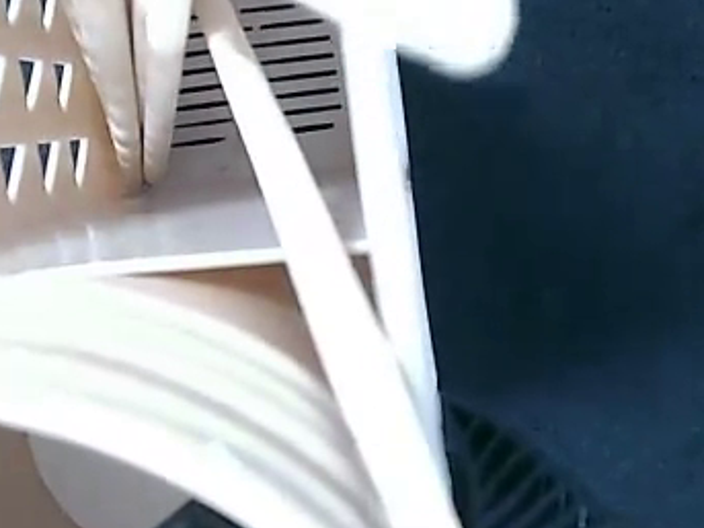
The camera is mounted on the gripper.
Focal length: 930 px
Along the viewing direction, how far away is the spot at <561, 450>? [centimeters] Looks like 24.2cm.
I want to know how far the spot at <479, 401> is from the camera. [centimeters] It's roughly 24.0cm from the lens.
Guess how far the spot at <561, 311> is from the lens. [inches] It's 9.2in away.
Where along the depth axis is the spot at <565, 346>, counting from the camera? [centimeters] Approximately 23.5cm.
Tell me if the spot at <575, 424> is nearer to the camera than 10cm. nope
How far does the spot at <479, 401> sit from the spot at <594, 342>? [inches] approx 1.3in
